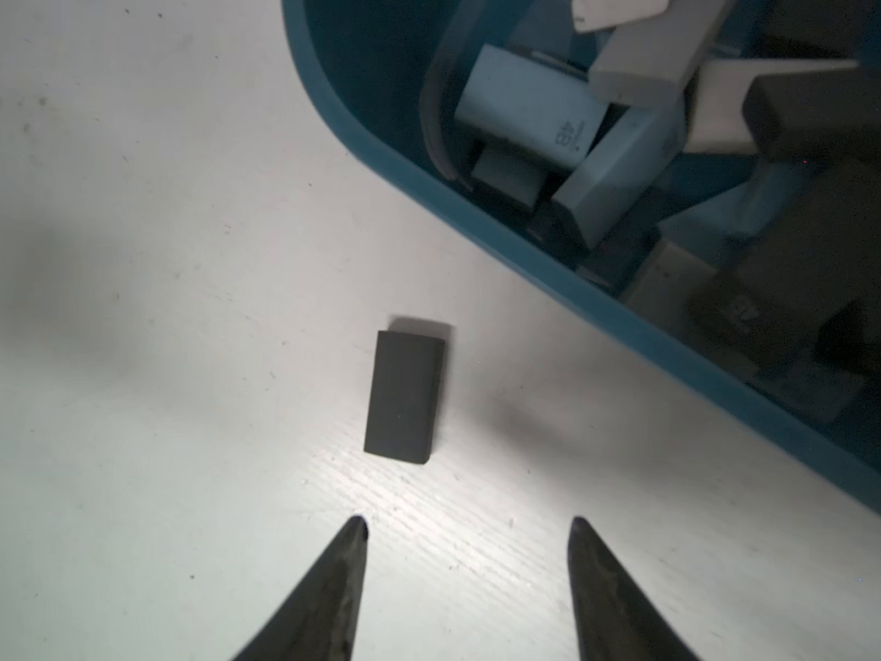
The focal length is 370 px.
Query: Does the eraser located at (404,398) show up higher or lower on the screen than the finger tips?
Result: higher
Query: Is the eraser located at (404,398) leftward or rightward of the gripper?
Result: left
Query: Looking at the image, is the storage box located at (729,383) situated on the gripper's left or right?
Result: right
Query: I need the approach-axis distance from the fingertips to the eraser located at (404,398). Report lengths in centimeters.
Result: ~5.3 centimeters
